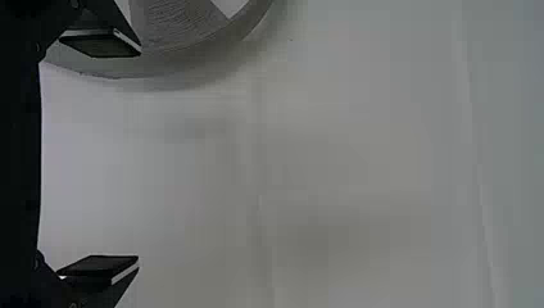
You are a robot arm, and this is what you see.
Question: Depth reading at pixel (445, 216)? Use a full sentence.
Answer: From where the picture was taken, pixel (445, 216) is about 32.7 cm away.

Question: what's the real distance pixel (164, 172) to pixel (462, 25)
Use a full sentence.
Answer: Between pixel (164, 172) and pixel (462, 25), the distance is 40.4 cm.

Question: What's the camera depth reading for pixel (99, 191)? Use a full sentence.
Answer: The camera sees pixel (99, 191) at a depth of 23.5 cm.

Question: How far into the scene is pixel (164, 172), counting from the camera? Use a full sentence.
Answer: Pixel (164, 172) is at a depth of 24.9 cm.

